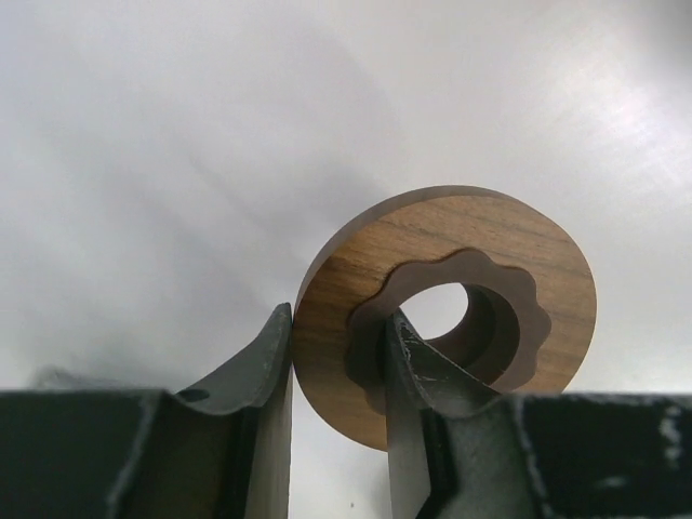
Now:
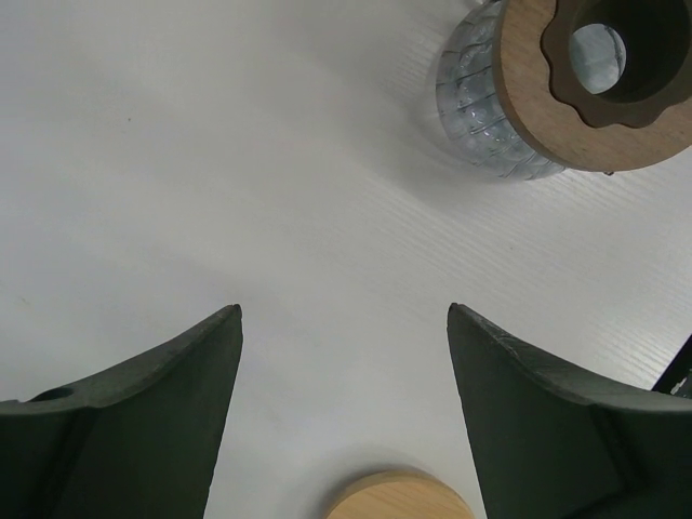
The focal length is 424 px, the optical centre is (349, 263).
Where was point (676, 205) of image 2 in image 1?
out of view
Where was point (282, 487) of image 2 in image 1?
hidden
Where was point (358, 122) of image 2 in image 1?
out of view
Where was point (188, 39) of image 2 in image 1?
out of view
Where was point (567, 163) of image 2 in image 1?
out of view
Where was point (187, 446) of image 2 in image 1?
on the gripper
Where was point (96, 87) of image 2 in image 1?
out of view
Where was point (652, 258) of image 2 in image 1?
out of view
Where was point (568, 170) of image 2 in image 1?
out of view
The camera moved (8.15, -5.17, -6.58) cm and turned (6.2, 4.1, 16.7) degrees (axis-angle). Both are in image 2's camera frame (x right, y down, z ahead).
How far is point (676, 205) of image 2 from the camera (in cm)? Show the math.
In image 1: out of view, so can't triangulate
Depth ≈ 28.1 cm
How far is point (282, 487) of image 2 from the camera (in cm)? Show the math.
In image 1: hidden, so can't triangulate
Depth ≈ 31.5 cm
